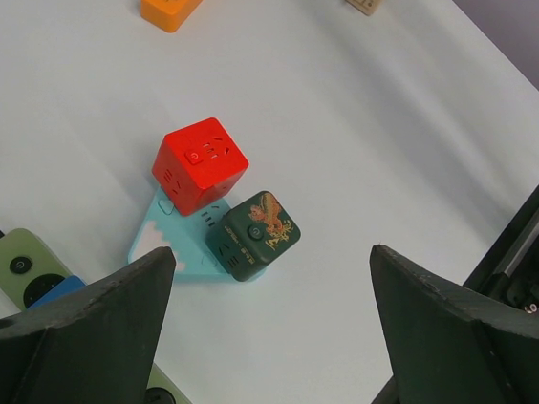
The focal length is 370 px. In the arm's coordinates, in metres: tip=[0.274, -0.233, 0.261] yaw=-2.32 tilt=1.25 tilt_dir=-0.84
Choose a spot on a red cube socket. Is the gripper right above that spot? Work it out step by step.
Red cube socket: at (200, 163)
Going straight down, the gripper lands at: (210, 314)
Offset right in the image: about -0.023 m
Offset up in the image: about 0.118 m
Image right, in the arm's axes = (cos(yaw), sin(yaw)) = (cos(-2.32), sin(-2.32)) = (-0.681, -0.732)
Image up, in the arm's axes = (-sin(yaw), cos(yaw)) = (0.732, -0.681)
Move = offset right * image right + offset up * image up = -0.023 * (-0.681, -0.732) + 0.118 * (0.732, -0.681) = (0.102, -0.064) m
Target = tip + move = (0.274, -0.233) + (0.102, -0.064) = (0.376, -0.297) m
Distance to move = sqrt(0.102^2 + (-0.064)^2) = 0.120 m
Lined up (within 0.02 m)? 0.120 >= 0.02, so no
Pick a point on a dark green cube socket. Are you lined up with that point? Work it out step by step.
Dark green cube socket: at (257, 230)
Going straight down, the gripper lands at: (210, 314)
Offset right in the image: about 0.028 m
Offset up in the image: about 0.061 m
Image right, in the arm's axes = (cos(yaw), sin(yaw)) = (cos(-2.32), sin(-2.32)) = (-0.681, -0.732)
Image up, in the arm's axes = (-sin(yaw), cos(yaw)) = (0.732, -0.681)
Move = offset right * image right + offset up * image up = 0.028 * (-0.681, -0.732) + 0.061 * (0.732, -0.681) = (0.026, -0.062) m
Target = tip + move = (0.274, -0.233) + (0.026, -0.062) = (0.300, -0.295) m
Distance to move = sqrt(0.026^2 + (-0.062)^2) = 0.067 m
Lined up (within 0.02 m)? 0.067 >= 0.02, so no
